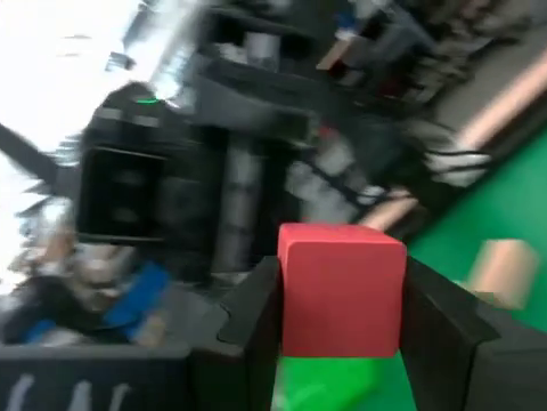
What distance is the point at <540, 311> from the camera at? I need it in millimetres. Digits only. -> 299
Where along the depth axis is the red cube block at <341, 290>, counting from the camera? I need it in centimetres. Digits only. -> 8.9
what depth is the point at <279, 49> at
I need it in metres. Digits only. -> 0.188
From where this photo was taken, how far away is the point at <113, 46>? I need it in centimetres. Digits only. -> 316.3
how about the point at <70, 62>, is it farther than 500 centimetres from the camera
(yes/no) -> no
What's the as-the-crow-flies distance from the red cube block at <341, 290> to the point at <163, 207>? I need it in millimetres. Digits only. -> 131
